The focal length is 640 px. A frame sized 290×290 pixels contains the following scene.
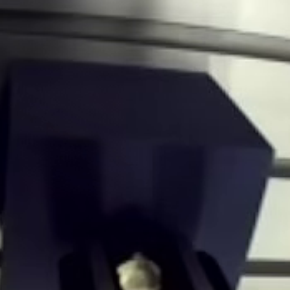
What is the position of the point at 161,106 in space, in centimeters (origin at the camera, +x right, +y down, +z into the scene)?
(0.5, -1.2, 19.6)

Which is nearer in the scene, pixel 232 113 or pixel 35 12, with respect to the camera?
pixel 232 113

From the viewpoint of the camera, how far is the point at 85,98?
195 mm

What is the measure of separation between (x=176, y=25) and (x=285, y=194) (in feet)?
0.288

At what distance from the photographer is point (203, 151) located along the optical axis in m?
0.175

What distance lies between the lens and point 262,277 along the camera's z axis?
288mm

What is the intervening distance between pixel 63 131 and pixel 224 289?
0.193 ft

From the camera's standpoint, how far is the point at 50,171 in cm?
16.8

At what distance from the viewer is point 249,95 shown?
0.814 ft

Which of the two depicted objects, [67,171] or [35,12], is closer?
[67,171]

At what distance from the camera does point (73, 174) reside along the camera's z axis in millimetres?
170

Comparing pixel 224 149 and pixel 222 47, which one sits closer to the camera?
pixel 224 149

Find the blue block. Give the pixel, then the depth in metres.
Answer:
[128, 163], 0.172 metres

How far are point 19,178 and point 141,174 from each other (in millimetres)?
33

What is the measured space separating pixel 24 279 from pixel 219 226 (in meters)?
0.059

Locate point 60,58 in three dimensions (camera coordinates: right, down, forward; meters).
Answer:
(-0.030, -0.031, 0.228)

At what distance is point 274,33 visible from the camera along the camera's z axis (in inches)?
9.40

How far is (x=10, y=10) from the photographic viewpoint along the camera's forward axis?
0.729 feet
